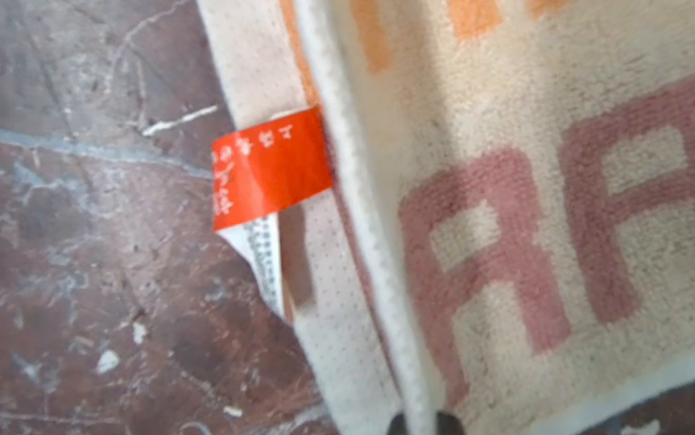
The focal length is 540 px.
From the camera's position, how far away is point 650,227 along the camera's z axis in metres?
0.111

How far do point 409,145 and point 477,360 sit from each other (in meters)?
0.046

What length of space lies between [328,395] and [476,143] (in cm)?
6.1

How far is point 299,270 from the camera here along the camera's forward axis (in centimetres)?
11.6

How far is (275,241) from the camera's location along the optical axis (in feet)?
0.356

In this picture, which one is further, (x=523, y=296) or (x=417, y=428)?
(x=523, y=296)

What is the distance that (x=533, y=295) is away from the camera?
4.53 inches

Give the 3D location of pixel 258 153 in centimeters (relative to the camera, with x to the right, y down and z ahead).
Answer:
(-1.5, -1.1, 9.8)

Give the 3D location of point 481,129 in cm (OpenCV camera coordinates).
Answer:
(2.7, -1.6, 10.4)

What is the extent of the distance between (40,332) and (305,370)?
2.12 inches

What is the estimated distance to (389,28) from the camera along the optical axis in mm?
97

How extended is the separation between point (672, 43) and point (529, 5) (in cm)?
3.1

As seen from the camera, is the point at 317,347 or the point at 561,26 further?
the point at 317,347

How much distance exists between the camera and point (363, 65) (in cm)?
9.7

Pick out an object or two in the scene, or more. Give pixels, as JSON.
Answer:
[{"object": "orange tag", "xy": [270, 167]}]

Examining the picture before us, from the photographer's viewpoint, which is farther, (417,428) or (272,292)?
(272,292)

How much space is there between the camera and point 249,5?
0.101 metres

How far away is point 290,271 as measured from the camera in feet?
0.381
